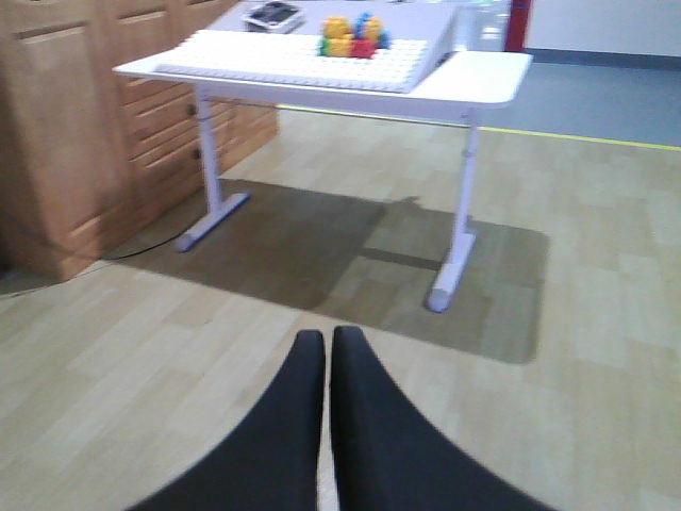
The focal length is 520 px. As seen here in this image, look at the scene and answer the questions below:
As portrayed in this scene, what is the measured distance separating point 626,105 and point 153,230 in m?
2.990

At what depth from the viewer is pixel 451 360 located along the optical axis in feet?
4.554

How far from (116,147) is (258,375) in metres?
0.992

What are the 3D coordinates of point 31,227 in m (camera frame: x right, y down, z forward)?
(-0.943, -0.021, 1.685)

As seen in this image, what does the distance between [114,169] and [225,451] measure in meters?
1.941

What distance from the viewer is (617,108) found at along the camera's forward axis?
330.8 centimetres

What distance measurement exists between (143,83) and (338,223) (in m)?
0.880

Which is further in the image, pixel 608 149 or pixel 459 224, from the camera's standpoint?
pixel 608 149

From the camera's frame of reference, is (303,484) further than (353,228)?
No

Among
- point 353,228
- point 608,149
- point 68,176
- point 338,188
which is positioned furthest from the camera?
point 608,149

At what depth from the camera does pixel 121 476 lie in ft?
3.716

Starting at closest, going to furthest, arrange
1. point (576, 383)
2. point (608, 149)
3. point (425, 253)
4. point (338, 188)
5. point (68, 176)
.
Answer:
point (576, 383)
point (68, 176)
point (425, 253)
point (338, 188)
point (608, 149)

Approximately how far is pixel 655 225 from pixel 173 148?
74.83 inches

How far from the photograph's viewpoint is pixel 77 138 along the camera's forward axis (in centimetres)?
167.9

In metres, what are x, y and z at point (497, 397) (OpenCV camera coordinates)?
(0.411, 0.396, 1.279)

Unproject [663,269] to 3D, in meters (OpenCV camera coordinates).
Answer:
(1.106, 0.118, 1.742)

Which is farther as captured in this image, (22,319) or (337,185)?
(337,185)

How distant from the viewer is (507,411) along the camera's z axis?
124.3 centimetres

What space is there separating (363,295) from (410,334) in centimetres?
22.3

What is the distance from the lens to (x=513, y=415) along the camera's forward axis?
1233 millimetres

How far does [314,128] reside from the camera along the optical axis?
3038 mm

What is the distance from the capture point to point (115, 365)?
141.3 cm

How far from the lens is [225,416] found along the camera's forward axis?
125.6 centimetres
